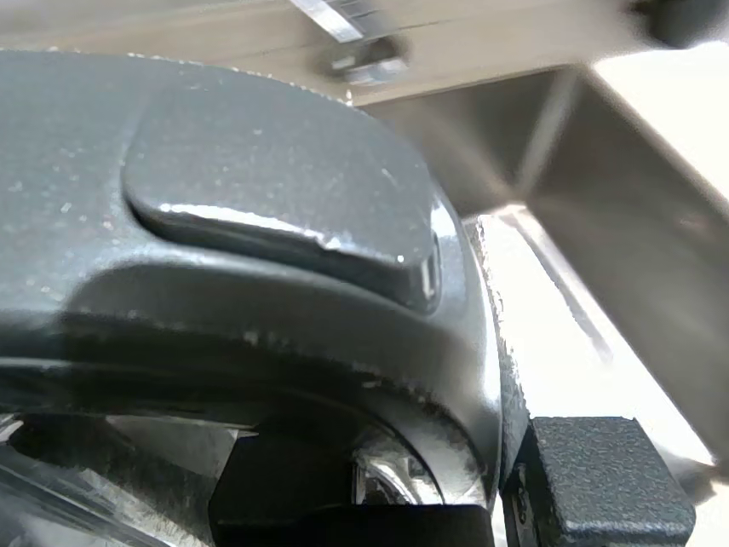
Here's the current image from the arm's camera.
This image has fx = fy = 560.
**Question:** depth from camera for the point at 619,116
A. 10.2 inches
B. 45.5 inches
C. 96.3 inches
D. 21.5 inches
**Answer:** D

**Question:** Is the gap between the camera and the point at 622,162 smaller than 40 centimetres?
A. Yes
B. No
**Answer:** B

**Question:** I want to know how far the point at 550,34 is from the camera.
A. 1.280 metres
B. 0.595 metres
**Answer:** B

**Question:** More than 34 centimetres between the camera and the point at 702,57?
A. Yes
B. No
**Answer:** A

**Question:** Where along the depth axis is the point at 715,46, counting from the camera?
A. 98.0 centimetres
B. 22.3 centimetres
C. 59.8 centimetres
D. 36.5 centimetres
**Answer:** C

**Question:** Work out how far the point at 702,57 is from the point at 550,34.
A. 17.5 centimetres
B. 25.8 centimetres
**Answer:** A

